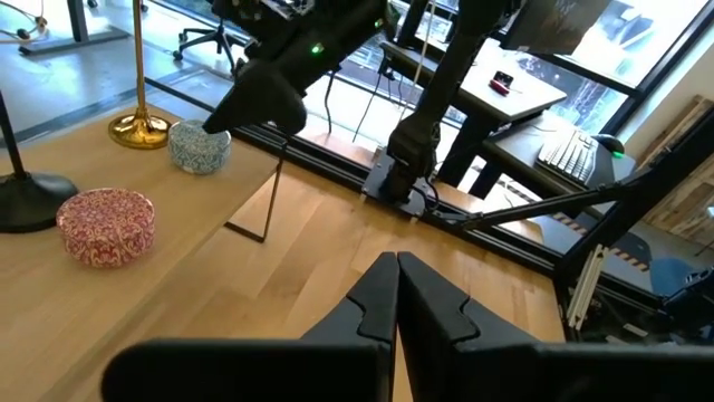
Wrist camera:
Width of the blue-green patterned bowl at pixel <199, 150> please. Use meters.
I'd put it at 0.061 meters.
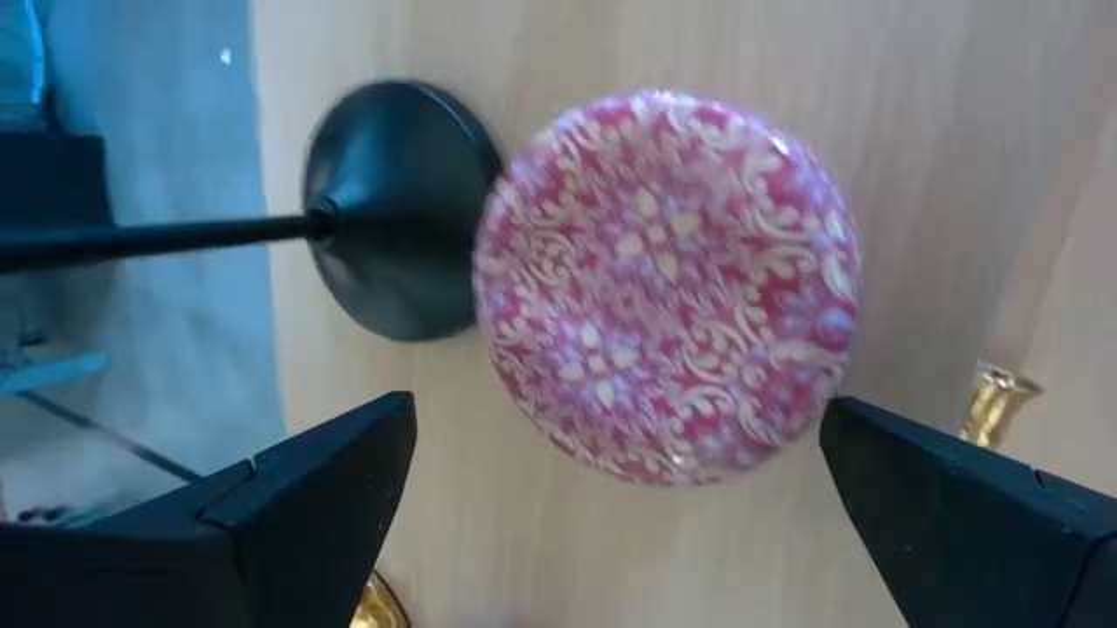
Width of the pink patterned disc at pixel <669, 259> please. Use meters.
I'd put it at 0.059 meters.
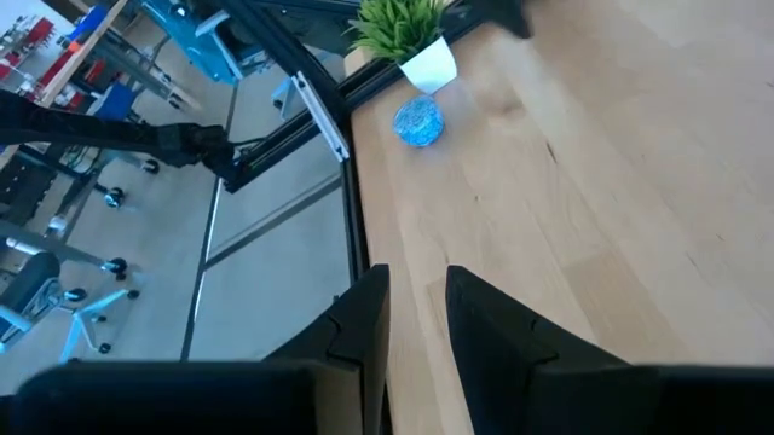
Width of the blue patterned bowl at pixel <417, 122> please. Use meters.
I'd put it at 0.058 meters.
